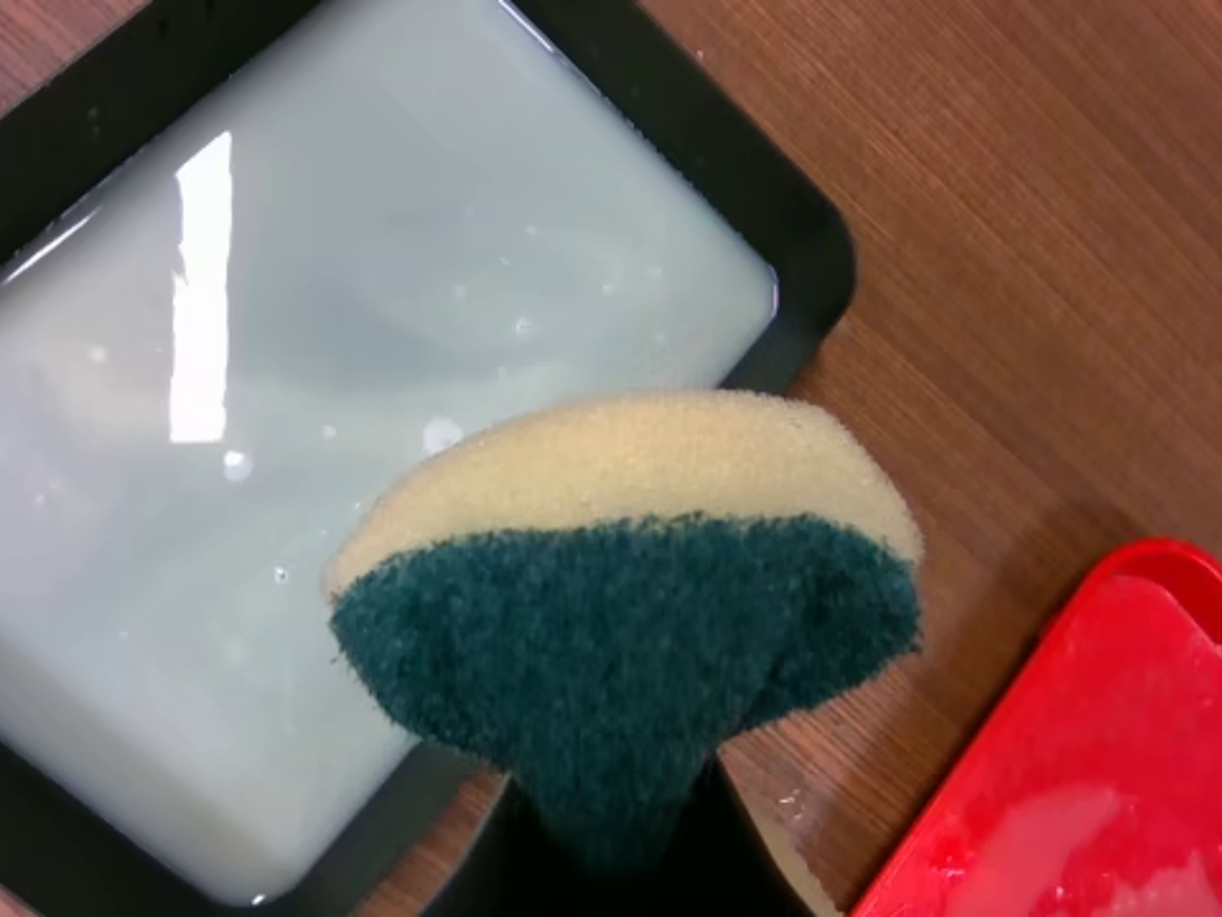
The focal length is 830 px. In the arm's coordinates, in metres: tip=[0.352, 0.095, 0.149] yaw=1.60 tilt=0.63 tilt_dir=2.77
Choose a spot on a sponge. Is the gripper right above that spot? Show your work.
Sponge: at (625, 584)
Spot straight below the gripper: (474, 633)
Offset right in the picture ≈ -0.009 m, after correcting for the viewing angle (in raw pixels, the point is right of the landing spot)
Offset up in the picture ≈ 0.020 m
Picture right, in the arm's axes = (cos(yaw), sin(yaw)) = (cos(1.60), sin(1.60)) = (-0.029, 1.000)
Picture up, in the arm's axes = (-sin(yaw), cos(yaw)) = (-1.000, -0.029)
Move = offset right * picture right + offset up * picture up = -0.009 * (-0.029, 1.000) + 0.020 * (-1.000, -0.029) = (-0.020, -0.010) m
Target = tip + move = (0.352, 0.095) + (-0.020, -0.010) = (0.332, 0.085) m
Distance to move = sqrt((-0.020)^2 + (-0.010)^2) = 0.022 m
Lined up (within 0.02 m)? 0.022 >= 0.02, so no
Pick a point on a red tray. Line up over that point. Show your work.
Red tray: at (1172, 785)
Spot straight below the gripper: (474, 633)
Offset right in the picture ≈ 0.266 m
Offset up in the picture ≈ -0.063 m
Picture right, in the arm's axes = (cos(yaw), sin(yaw)) = (cos(1.60), sin(1.60)) = (-0.029, 1.000)
Picture up, in the arm's axes = (-sin(yaw), cos(yaw)) = (-1.000, -0.029)
Move = offset right * picture right + offset up * picture up = 0.266 * (-0.029, 1.000) + (-0.063) * (-1.000, -0.029) = (0.055, 0.268) m
Target = tip + move = (0.352, 0.095) + (0.055, 0.268) = (0.407, 0.363) m
Distance to move = sqrt(0.055^2 + 0.268^2) = 0.274 m
Already lined up (within 0.02 m)? 0.274 >= 0.02, so no
